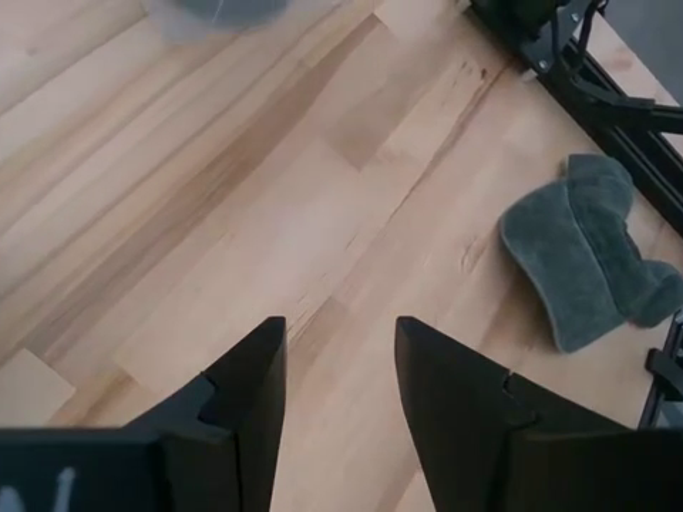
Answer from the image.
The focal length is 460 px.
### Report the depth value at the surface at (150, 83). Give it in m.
0.338 m

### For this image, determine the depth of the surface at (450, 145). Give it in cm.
46.1 cm

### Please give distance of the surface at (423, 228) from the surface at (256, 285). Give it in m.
0.165 m

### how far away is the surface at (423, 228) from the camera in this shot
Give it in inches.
16.6 in

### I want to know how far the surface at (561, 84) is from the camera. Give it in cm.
53.8 cm

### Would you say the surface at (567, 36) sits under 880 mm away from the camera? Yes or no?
Yes

